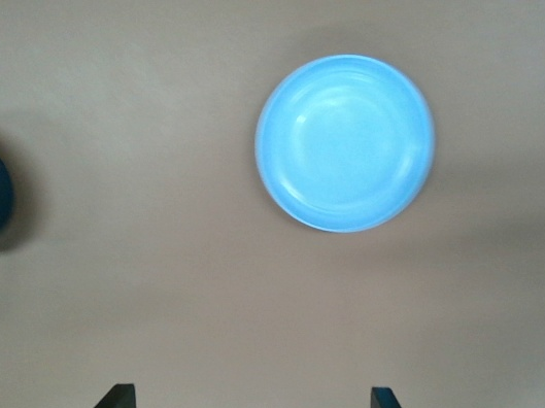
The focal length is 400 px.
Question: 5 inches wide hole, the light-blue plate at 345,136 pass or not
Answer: No.

